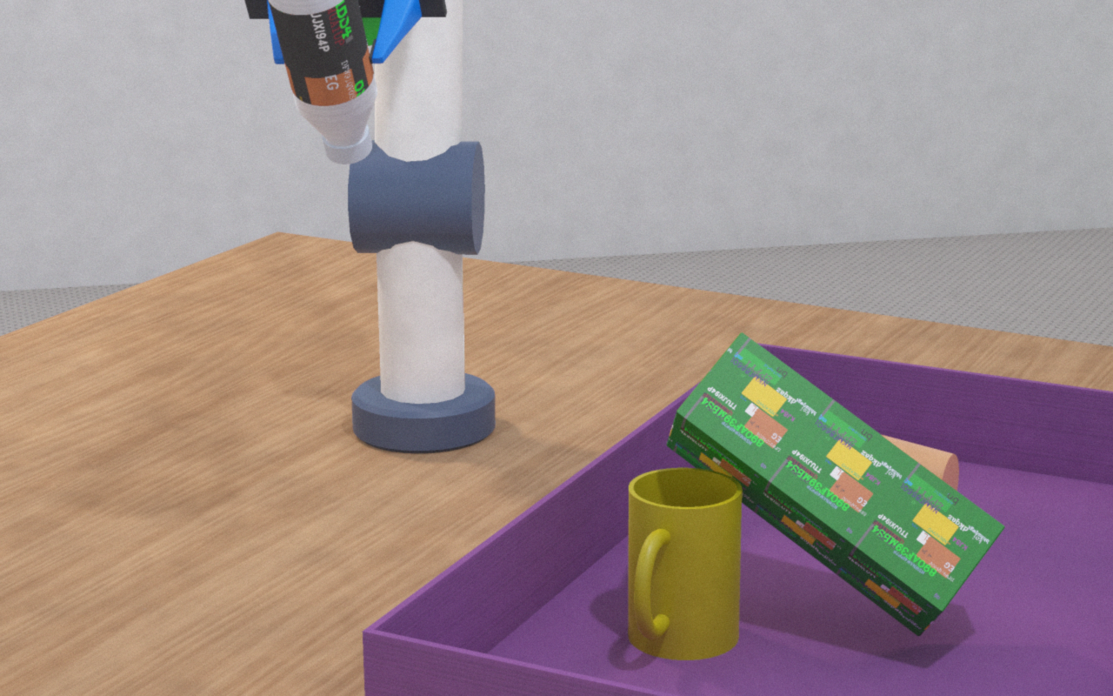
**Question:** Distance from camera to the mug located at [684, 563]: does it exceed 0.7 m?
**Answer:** Yep.

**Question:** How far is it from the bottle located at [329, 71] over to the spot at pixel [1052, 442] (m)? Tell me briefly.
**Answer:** About 0.66 m apart.

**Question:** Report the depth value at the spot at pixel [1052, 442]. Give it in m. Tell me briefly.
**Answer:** It's 1.60 m away.

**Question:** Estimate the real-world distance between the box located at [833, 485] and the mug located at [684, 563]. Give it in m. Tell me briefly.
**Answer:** roughly 0.10 m

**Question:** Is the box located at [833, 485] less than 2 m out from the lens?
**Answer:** Yep.

